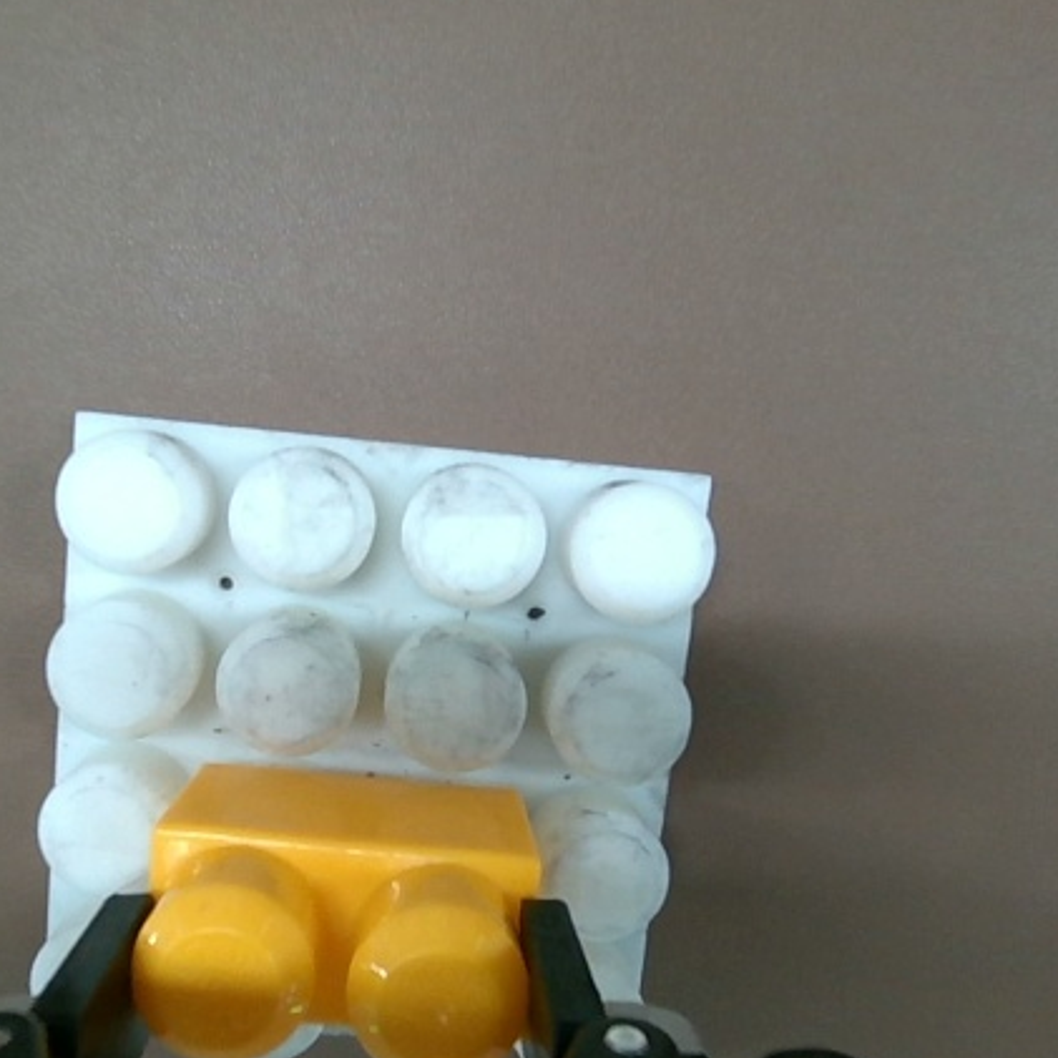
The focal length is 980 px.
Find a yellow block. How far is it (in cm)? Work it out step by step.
Position in the image: (325, 895)
Endpoints: (157, 905), (515, 941)
Size in the image = √((515 − 157)² + (941 − 905)²) = 360 px
Actual size ≈ 5.2 cm
Distance from the camera = focal length × actual size ÷ size in the image = 980 × 5.2 ÷ 360 = 14.2 cm
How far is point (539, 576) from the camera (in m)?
0.194
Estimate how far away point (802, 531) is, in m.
0.202
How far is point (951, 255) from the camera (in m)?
0.196
